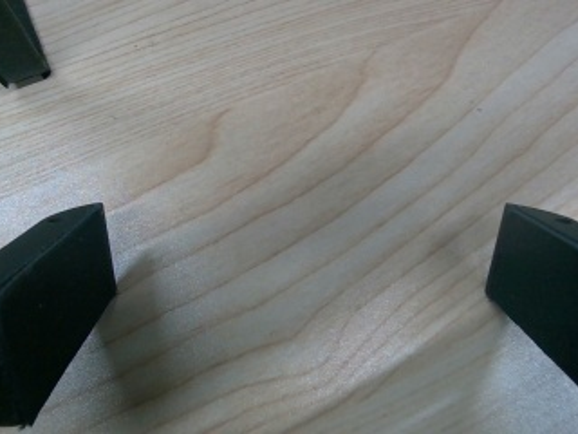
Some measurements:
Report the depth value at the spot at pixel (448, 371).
3.8 in
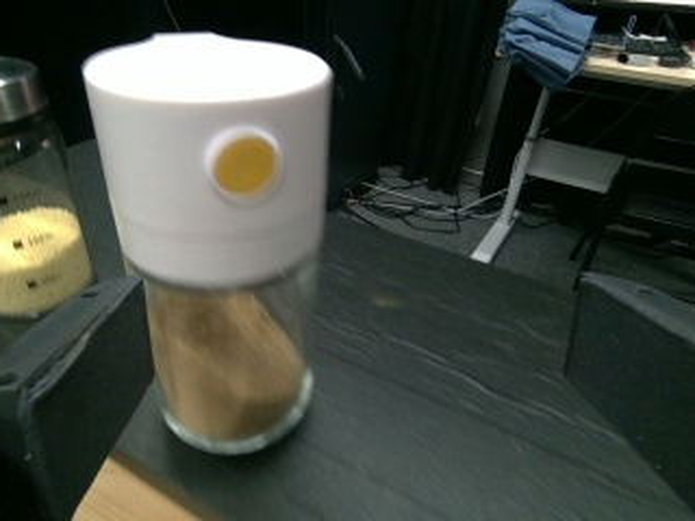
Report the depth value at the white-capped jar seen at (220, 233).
4.3 in
